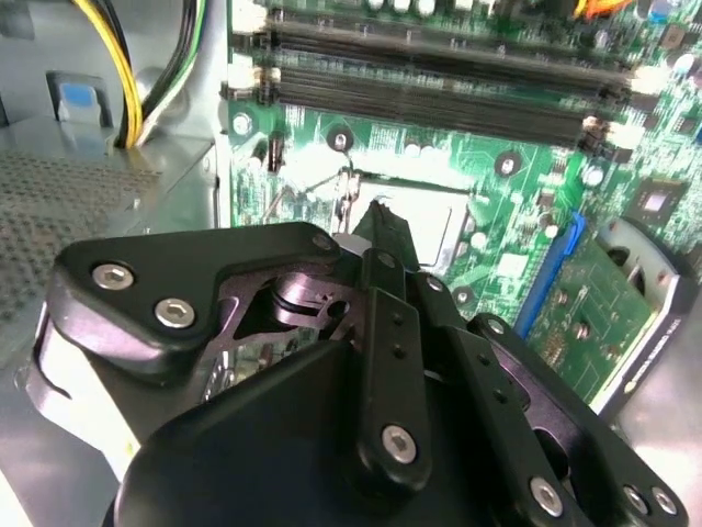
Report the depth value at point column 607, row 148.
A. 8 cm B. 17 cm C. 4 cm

B. 17 cm

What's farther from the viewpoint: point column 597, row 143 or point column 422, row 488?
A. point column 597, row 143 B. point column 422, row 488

A. point column 597, row 143

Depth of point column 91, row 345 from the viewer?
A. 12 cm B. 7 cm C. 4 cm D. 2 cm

B. 7 cm

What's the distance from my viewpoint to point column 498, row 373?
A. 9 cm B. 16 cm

A. 9 cm

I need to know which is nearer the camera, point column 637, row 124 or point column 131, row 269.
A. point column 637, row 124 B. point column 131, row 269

B. point column 131, row 269

